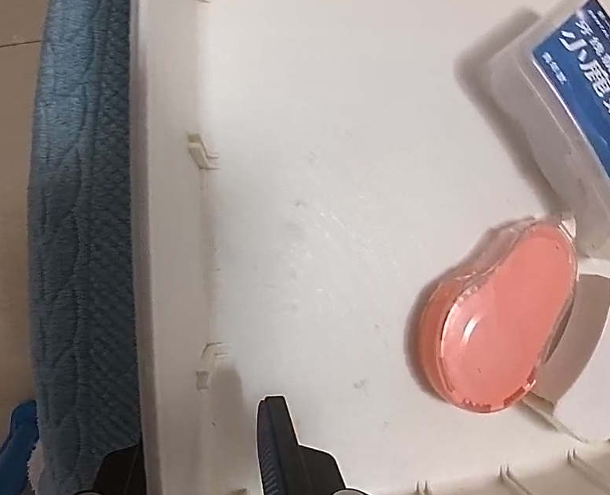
Give the depth of the surface at 505,342 relative to the camera. A rough figure will do. Answer: Along the camera's viewing axis, the surface at 505,342 is 0.15 metres out.
What's the camera's distance to the surface at 399,112? A rough figure will do. Answer: In camera coordinates, the surface at 399,112 has a depth of 0.16 metres.
please estimate depth for the surface at 439,205
A rough figure will do. Answer: The estimated depth of the surface at 439,205 from the camera is 0.17 metres.
Between the surface at 485,102 and the surface at 399,112, what's the distance? A rough figure will do. Answer: Measured in 3D, the distance from the surface at 485,102 to the surface at 399,112 is 0.04 metres.
Report the depth value at the surface at 285,153. A rough figure will do. Answer: The surface at 285,153 has a depth from the camera of 0.16 metres.
Tell me how far into the scene the surface at 211,118 sits, measured from the camera. A rough figure will do. Answer: Measured from the camera, the surface at 211,118 is 0.15 metres away.
What's the distance to the surface at 542,320 from the camera position? A rough figure will do. Answer: The scene depth at the surface at 542,320 is 0.16 metres.
